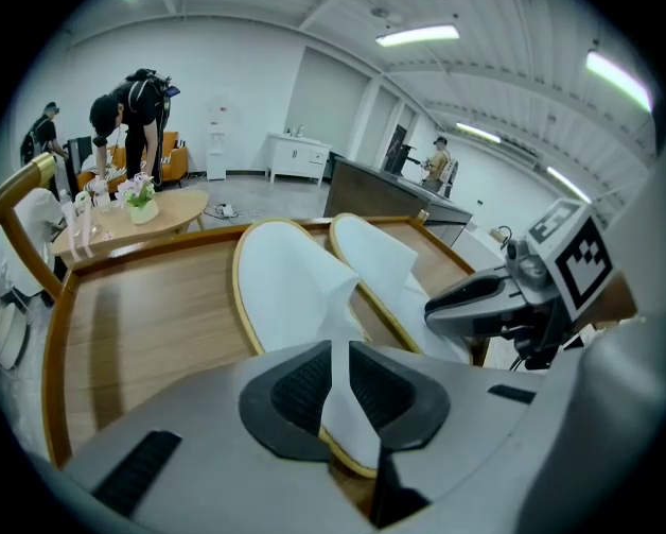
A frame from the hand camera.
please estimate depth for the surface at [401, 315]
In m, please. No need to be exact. 0.17
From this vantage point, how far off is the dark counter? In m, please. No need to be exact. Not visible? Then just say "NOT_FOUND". 0.51
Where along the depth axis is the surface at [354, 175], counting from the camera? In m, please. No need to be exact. 0.58
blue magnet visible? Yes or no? No.
